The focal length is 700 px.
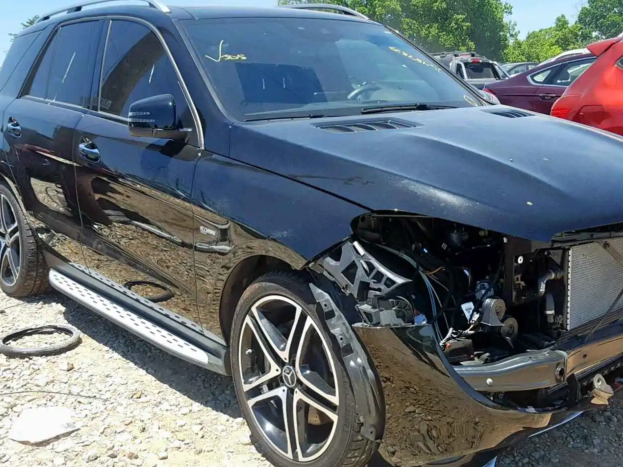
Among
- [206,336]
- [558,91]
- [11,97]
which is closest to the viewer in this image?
[206,336]

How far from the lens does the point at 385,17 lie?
222 ft

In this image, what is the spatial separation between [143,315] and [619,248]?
230 centimetres

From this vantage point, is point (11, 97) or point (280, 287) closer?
point (280, 287)

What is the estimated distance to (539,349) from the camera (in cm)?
238

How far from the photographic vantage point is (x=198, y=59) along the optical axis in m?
3.28

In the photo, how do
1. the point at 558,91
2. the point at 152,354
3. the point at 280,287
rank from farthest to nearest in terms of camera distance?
the point at 558,91 > the point at 152,354 > the point at 280,287

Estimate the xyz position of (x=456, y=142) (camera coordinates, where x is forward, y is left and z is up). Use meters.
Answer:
(2.71, -0.57, 0.36)

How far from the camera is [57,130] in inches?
165

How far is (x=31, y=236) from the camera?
4854mm

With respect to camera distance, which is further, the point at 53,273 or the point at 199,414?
the point at 53,273

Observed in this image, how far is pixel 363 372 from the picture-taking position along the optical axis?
2.39 m

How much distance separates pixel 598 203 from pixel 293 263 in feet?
3.57

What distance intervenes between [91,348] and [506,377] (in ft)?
9.54

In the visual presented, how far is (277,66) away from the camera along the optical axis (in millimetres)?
3421

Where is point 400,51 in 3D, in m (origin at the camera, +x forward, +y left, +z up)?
(4.09, -0.52, 1.08)

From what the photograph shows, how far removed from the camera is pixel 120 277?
385cm

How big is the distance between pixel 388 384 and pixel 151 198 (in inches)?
59.8

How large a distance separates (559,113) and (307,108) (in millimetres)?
3731

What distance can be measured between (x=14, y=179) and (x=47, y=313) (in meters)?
0.95

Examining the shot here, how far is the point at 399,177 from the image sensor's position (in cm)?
240

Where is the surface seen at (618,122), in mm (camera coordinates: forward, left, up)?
(5690, -2543, 916)

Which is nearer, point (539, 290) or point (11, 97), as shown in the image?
point (539, 290)
